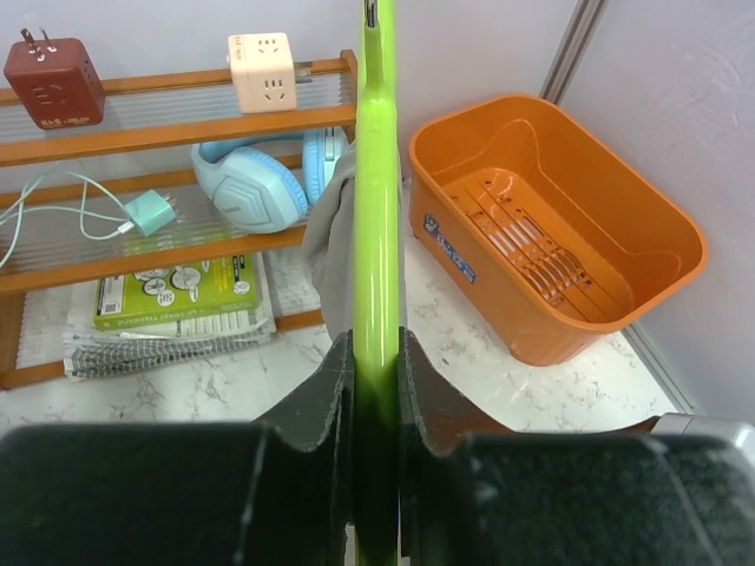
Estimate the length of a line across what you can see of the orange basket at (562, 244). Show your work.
Physical span ≈ 29.3 cm
Opposite edges: (458, 283), (615, 156)
Span in pixels = √((615 − 458)² + (283 − 156)²) = 202 px
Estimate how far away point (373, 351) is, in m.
0.115
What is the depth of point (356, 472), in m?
0.108
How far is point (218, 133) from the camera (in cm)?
44.3
